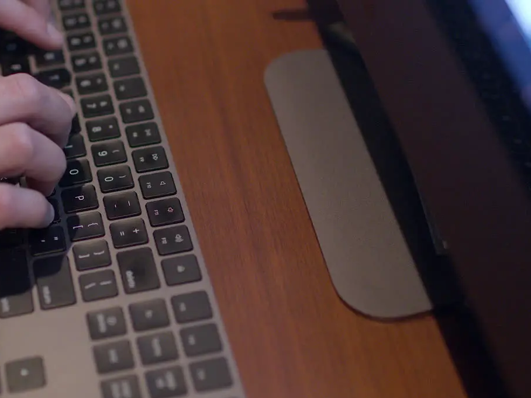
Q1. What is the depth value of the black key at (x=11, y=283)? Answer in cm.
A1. 37.1 cm

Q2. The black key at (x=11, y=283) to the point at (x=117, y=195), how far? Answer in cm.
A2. 6.4 cm

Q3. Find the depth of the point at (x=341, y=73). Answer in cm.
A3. 45.1 cm

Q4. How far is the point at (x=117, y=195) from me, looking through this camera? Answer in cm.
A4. 39.4 cm

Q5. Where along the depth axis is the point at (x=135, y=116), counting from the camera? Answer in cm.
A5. 41.9 cm

